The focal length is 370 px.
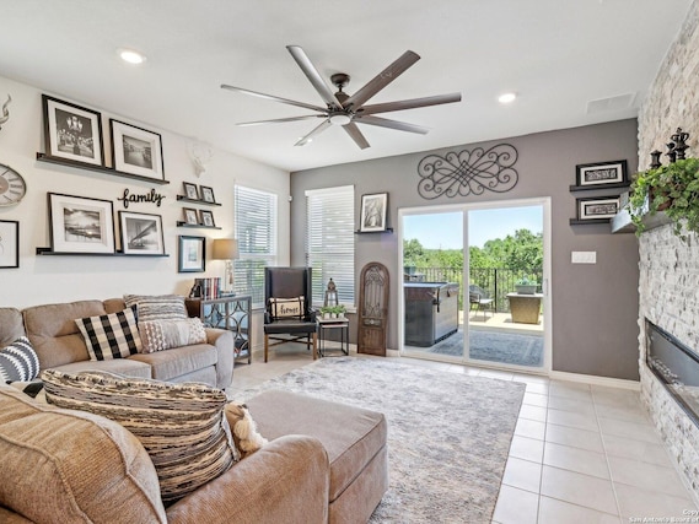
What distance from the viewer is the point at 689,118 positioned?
2282 mm

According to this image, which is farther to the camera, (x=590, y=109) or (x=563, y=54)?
(x=590, y=109)

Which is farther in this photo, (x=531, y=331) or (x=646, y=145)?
(x=531, y=331)

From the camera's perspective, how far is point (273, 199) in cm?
581

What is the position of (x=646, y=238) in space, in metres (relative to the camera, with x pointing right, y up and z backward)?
(2.67, 0.21, -3.41)

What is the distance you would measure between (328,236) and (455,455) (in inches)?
151

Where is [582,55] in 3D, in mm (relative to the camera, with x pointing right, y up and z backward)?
(1659, 1470, -2692)

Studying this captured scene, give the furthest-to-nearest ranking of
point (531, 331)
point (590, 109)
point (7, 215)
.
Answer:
point (531, 331)
point (590, 109)
point (7, 215)

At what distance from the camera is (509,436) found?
282 centimetres

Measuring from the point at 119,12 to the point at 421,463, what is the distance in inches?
132

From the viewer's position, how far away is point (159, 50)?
8.44 ft

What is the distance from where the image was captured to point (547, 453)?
2588mm

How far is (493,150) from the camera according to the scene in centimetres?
458

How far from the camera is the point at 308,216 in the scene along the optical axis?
597cm

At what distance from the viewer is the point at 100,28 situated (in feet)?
7.60

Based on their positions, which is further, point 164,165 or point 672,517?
point 164,165

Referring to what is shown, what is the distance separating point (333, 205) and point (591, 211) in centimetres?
333

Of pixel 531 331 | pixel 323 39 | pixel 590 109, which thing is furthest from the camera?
pixel 531 331

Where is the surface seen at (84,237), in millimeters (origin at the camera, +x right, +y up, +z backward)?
(-2462, 229, -3401)

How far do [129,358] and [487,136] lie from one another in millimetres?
4367

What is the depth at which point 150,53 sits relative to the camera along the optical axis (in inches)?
102

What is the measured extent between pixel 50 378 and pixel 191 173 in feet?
12.3

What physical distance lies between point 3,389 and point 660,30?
374 cm
